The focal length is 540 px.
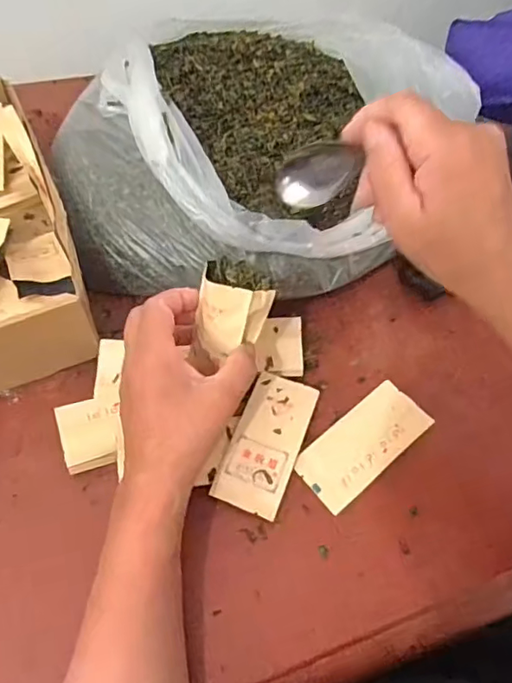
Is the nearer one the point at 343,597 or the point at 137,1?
the point at 343,597

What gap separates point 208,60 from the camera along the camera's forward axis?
534mm

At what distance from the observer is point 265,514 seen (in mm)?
397

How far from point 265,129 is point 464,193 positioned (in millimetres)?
272

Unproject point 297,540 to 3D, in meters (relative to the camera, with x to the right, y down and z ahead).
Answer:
(0.031, 0.147, 0.398)

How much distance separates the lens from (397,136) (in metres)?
0.295

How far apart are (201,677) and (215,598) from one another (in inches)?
1.85

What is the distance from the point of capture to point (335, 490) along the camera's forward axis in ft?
1.356

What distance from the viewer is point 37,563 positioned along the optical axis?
1.257 ft

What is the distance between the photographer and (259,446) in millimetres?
419

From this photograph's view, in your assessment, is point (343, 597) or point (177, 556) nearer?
point (177, 556)

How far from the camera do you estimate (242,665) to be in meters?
0.357

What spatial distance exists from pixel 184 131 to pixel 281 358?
0.202 m

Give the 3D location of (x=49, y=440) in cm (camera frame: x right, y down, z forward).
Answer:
(-16.3, 7.8, 42.7)

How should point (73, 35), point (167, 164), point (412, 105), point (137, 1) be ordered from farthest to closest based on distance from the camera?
point (137, 1) → point (73, 35) → point (167, 164) → point (412, 105)

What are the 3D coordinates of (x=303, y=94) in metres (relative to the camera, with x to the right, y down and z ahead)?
(0.047, -0.246, 0.537)

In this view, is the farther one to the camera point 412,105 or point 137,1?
point 137,1

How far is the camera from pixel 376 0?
1090 mm

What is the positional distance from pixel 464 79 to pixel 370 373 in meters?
0.274

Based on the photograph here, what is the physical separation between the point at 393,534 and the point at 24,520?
272 mm

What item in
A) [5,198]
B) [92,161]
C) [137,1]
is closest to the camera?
[92,161]

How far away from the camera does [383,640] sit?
1.215ft

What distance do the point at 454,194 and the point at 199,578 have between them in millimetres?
299
